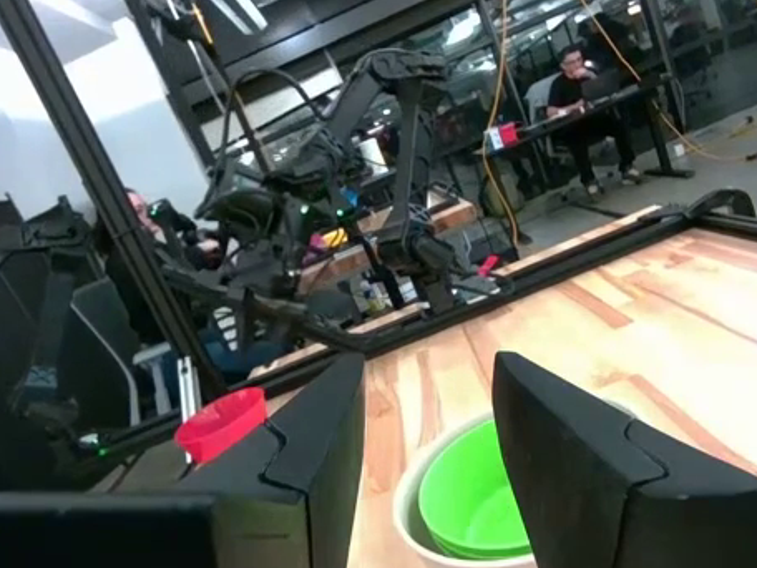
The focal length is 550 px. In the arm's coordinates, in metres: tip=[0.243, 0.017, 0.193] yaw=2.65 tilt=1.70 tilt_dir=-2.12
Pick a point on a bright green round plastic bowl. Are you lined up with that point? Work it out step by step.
Bright green round plastic bowl: at (468, 510)
Where the gripper would land if lowered vertically: below the image
Gap right in the image ≈ -0.032 m
Gap up in the image ≈ 0.196 m
Image right, in the arm's axes = (cos(yaw), sin(yaw)) = (cos(2.65), sin(2.65)) = (-0.882, 0.472)
Image up, in the arm's axes = (-sin(yaw), cos(yaw)) = (-0.472, -0.882)
Move = gap right · image right + gap up · image up = -0.032 · (-0.882, 0.472) + 0.196 · (-0.472, -0.882) = (-0.064, -0.188) m
Target = tip + move = (0.243, 0.017) + (-0.064, -0.188) = (0.179, -0.171) m
Length of the move = √((-0.064)² + (-0.188)²) = 0.199 m
Lined up (within 0.02 m)? 0.199 ≥ 0.02, so no
